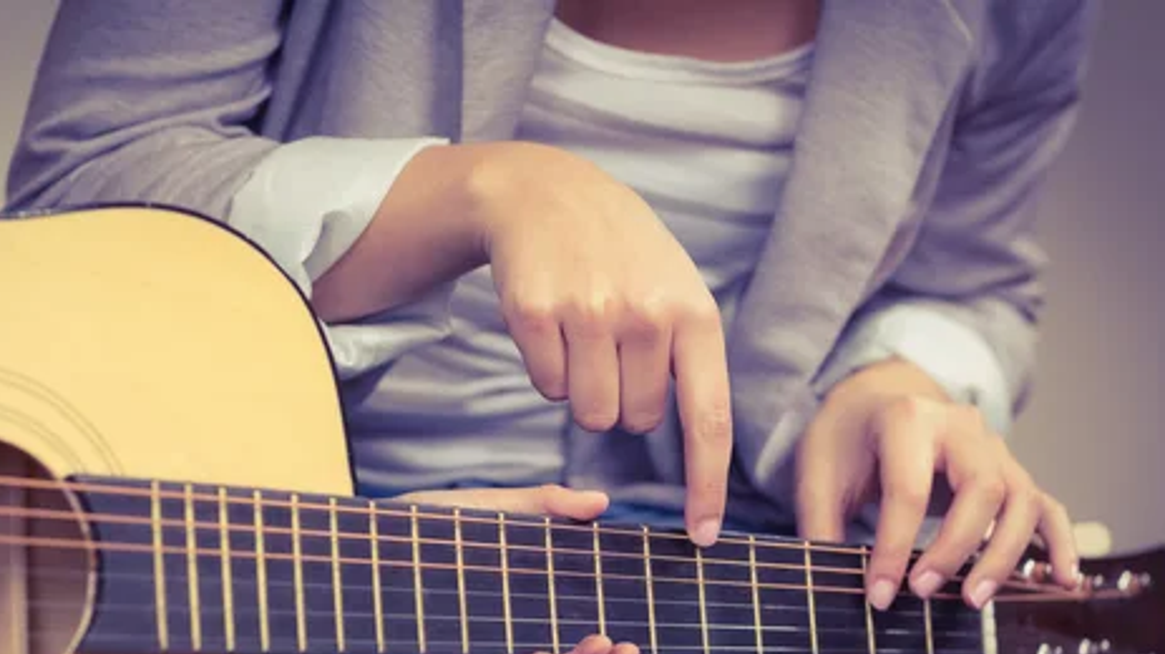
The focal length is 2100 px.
Is the guitar neck more than 0.07 metres wide, edge to edge? True or false?
False
Please estimate the real-world length of the fret wire seen at column 159, row 567, taking its longest visible dimension.
Around 0.059 metres
The guitar neck is how far from the camera?
Around 0.813 metres
